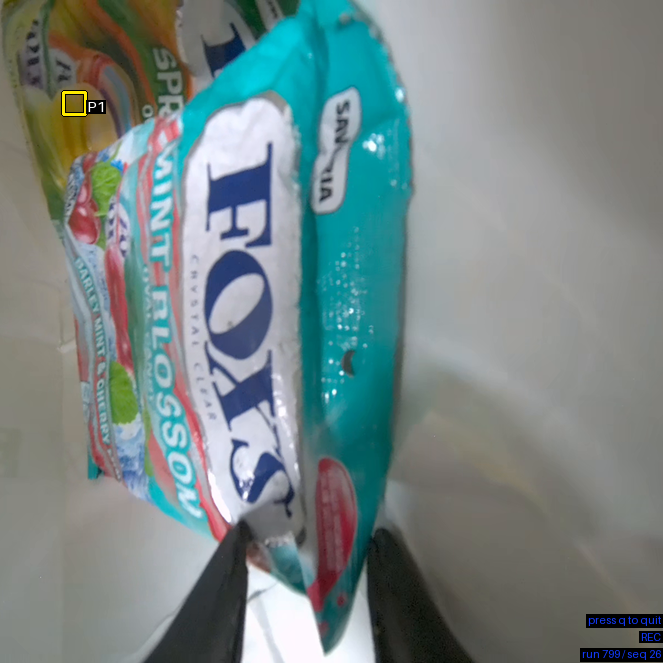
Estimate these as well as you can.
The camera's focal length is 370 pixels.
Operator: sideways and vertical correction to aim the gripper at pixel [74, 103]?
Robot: 8.3 cm to the left and 9.6 cm up
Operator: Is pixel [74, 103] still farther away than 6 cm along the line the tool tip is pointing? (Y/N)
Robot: Y
